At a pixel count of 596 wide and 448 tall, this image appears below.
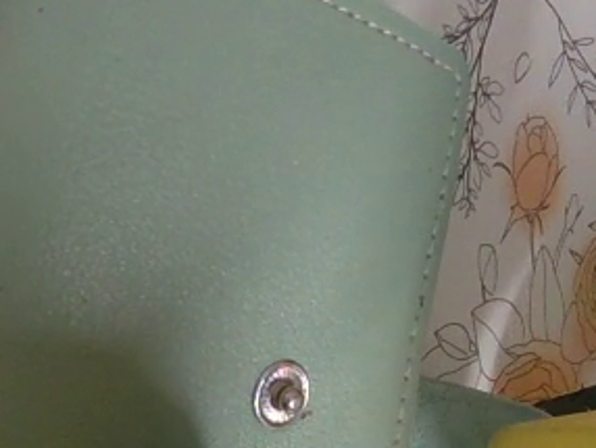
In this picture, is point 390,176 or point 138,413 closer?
point 138,413

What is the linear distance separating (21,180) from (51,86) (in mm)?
10

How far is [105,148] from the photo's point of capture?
0.084m

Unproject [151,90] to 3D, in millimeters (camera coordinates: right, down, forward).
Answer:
(-16, -15, 87)

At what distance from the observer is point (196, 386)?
0.094m

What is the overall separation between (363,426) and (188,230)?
4.0cm

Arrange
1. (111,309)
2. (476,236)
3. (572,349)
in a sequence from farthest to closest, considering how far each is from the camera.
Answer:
(572,349)
(476,236)
(111,309)

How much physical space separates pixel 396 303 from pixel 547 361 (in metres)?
0.074

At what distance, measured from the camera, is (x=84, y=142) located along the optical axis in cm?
8.3

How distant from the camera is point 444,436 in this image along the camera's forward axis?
0.444 ft

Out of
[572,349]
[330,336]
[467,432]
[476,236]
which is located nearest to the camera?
[330,336]

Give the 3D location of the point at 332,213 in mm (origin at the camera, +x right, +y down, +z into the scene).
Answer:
(4, -1, 105)

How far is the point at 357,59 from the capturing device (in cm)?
10.6

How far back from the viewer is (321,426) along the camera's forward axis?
10.8 cm

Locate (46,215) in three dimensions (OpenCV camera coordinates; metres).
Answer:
(-0.026, -0.001, 0.081)

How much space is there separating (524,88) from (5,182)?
0.117 meters

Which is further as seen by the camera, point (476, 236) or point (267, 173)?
point (476, 236)

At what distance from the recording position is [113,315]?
8.6 cm

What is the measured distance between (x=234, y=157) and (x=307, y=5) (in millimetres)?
22

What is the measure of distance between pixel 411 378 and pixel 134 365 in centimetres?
4.6

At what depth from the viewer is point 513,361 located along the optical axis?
16.8 centimetres

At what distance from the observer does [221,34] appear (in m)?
0.092

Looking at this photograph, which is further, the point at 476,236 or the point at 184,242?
the point at 476,236
